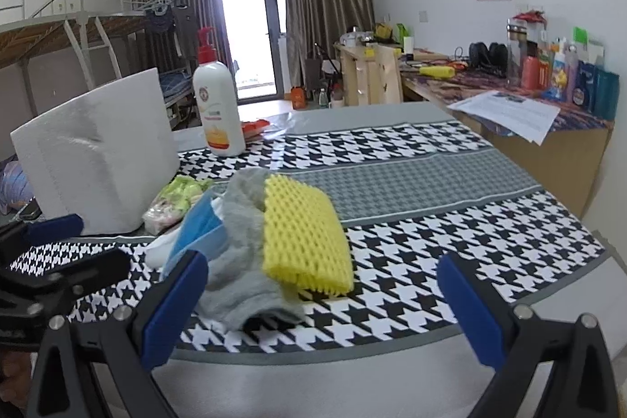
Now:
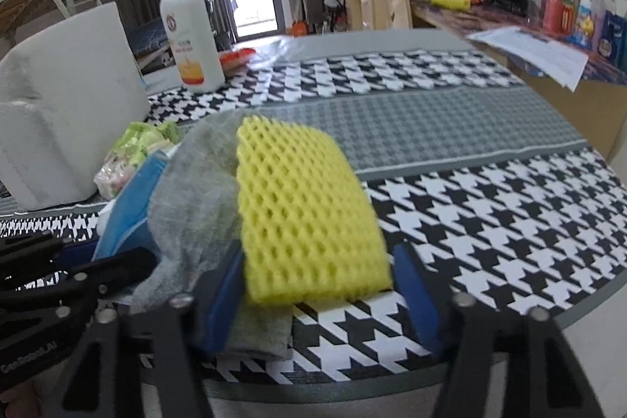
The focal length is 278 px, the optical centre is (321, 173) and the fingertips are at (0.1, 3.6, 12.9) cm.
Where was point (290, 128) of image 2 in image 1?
[301, 185]
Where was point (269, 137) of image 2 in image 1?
[286, 189]
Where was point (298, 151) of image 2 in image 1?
[305, 201]
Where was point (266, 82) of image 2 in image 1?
[280, 152]
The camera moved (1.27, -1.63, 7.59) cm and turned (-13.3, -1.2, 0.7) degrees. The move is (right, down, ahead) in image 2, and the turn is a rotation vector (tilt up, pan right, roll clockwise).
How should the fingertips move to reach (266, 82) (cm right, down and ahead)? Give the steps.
In image 1: (280, 152)
Lens distortion: too large to triangulate
Depth by eye ~ 31.6 cm
Right of the camera ~ -6.6 cm
Down from the camera ~ -10.9 cm
From the fingertips = (right, down, depth) - fingertips = (-6.6, -10.9, 31.6) - (0.1, 3.6, 12.9) = (-6.7, -14.5, 18.7) cm
Between the fingers? no
